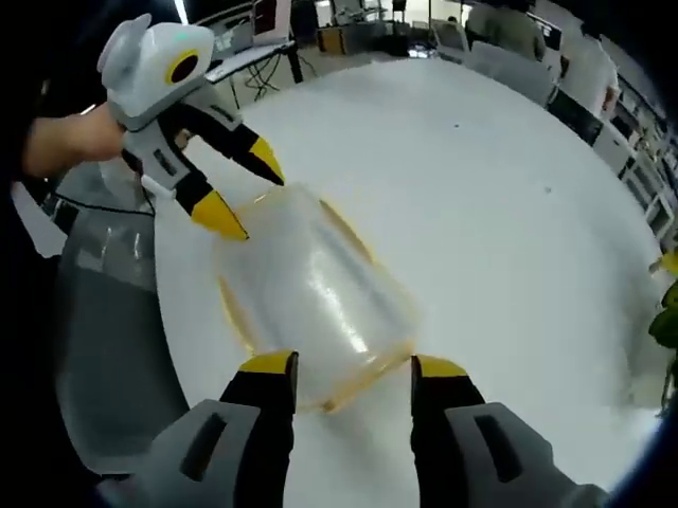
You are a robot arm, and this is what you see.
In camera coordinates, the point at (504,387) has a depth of 15.4 centimetres.
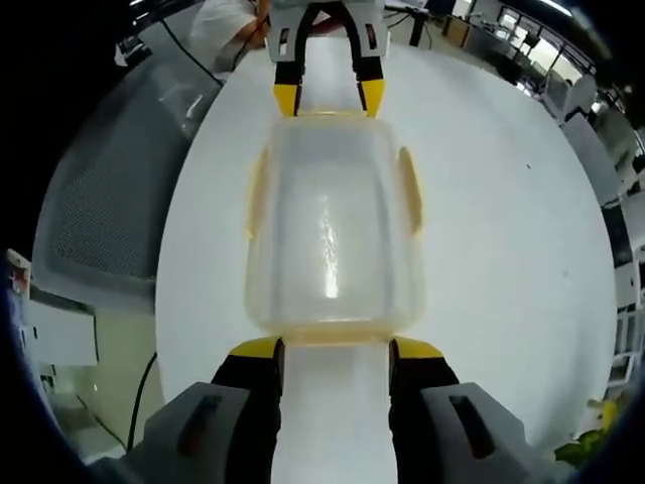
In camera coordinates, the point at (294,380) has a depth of 16.3 centimetres.
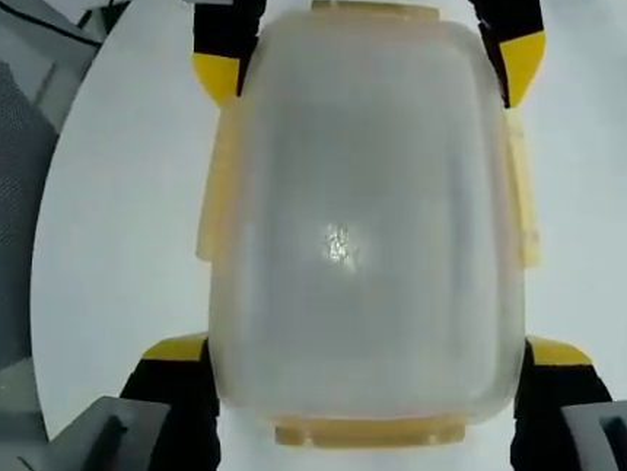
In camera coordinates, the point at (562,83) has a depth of 17.2 centimetres.
